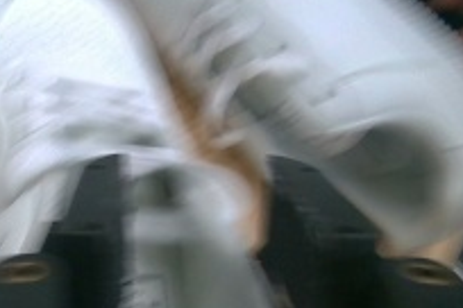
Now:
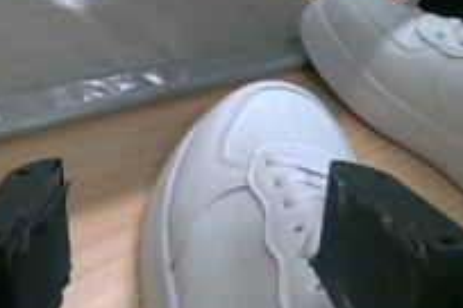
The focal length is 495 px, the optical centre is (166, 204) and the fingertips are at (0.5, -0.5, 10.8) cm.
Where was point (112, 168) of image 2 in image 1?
out of view
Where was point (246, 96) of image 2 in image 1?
[5, 1]
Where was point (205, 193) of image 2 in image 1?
out of view
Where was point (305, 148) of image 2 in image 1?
[66, 60]
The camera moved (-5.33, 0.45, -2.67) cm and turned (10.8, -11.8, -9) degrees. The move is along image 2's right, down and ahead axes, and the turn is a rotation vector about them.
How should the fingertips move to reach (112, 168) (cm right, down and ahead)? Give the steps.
In image 1: out of view, so can't triangulate
Estimated depth ≈ 26.5 cm
Right of the camera = (x - centre x) * depth / focal length = (112 - 166) * 26.5 / 495 = -2.9 cm
Down from the camera = (y - centre y) * depth / focal length = (168 - 204) * 26.5 / 495 = -1.9 cm
From the fingertips = (right, down, depth) - fingertips = (-2.9, -1.9, 26.5) - (0.5, -0.5, 10.8) = (-3.4, -1.4, 15.7) cm
Would closing now pinch that exact spot? no
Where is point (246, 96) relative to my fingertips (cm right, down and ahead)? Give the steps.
In image 1: (5, 1)
Lens distortion: small
Corrected for the turn = (5, 1) rotated by (-10.8, 11.8, 9) degrees = (141, 96)
Shift in x = 141 - 246 = -105 px
Pixels from centre = 141 - 166 = -25 px
Depth = (focal length * move right - pixels from centre * move ahead) / shift = (495 * (-5.33) - (-25) * (-2.67)) / (-105) = (-2638.35 - 66.75) / (-105) = -2705.1 / (-105) = 25.8 cm
Right of the camera = (x - centre x) * depth / focal length = (246 - 166) * 25.8 / 495 = 4.2 cm
Down from the camera = (y - centre y) * depth / focal length = (96 - 204) * 25.8 / 495 = -5.6 cm
From the fingertips = (right, down, depth) - fingertips = (4.2, -5.6, 25.8) - (0.5, -0.5, 10.8) = (3.7, -5.1, 15.0) cm
Would closing now pinch that exact spot? no
